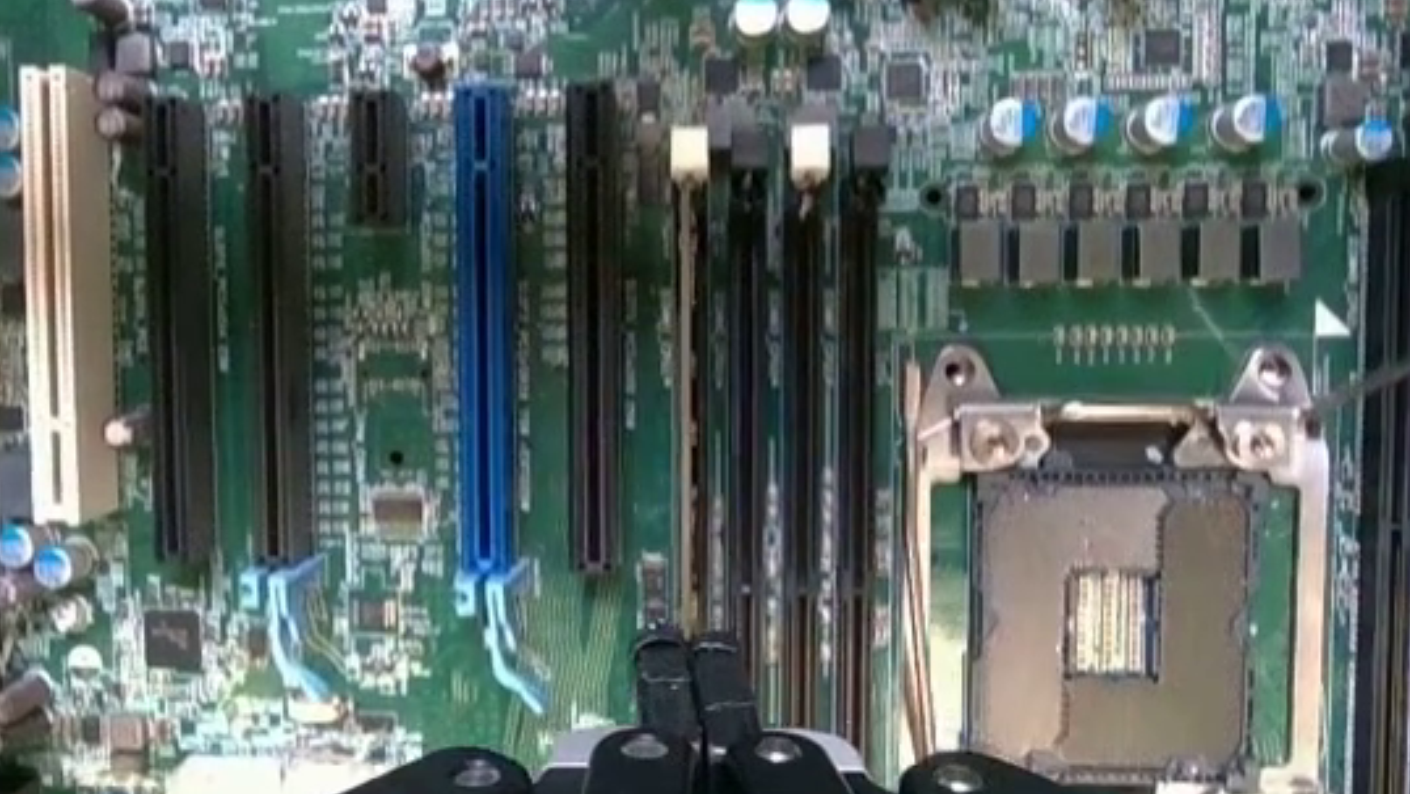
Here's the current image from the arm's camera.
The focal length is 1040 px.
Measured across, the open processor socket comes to five centimetres.
